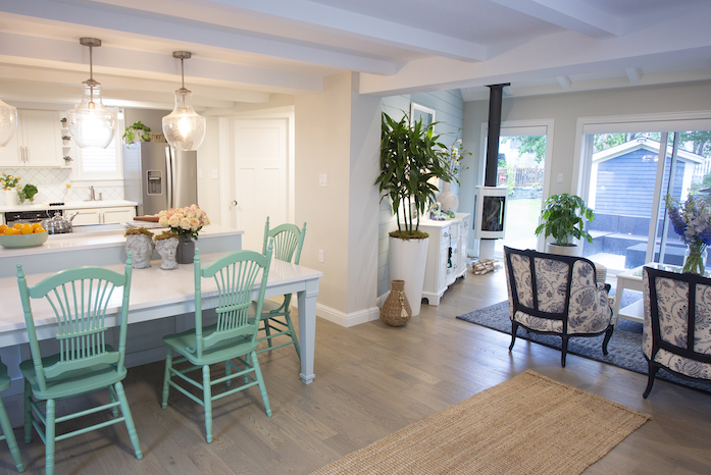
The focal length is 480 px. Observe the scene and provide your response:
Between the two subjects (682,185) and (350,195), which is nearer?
(350,195)

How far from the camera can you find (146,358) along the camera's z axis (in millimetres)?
3537

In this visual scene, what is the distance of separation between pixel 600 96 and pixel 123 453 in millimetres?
6177

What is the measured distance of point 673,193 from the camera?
576cm

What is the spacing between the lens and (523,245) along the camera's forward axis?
24.5ft

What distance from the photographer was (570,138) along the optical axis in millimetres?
6333

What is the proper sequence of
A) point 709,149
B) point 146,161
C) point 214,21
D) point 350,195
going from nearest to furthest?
point 214,21 → point 350,195 → point 709,149 → point 146,161

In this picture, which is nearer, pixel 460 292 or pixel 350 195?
pixel 350 195

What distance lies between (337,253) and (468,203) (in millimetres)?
3430

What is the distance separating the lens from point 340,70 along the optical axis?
167 inches

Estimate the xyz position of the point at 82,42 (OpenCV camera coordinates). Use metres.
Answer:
(-1.73, -1.23, 2.95)

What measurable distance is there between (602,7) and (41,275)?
3584mm

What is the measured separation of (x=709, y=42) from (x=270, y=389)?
312 cm

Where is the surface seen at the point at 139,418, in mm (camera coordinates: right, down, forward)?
(-1278, 1068, 2726)

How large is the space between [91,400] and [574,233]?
4.82 m

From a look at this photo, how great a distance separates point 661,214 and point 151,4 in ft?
19.0

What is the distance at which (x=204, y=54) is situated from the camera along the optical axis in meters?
3.44

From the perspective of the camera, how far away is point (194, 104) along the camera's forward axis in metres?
5.50

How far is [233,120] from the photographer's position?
19.3 feet

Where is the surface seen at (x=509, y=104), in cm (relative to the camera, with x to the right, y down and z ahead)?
(210, -183, 684)

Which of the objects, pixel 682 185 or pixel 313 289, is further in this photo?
pixel 682 185

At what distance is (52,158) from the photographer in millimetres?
6055

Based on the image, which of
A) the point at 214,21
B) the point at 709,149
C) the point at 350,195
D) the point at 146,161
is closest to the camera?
the point at 214,21
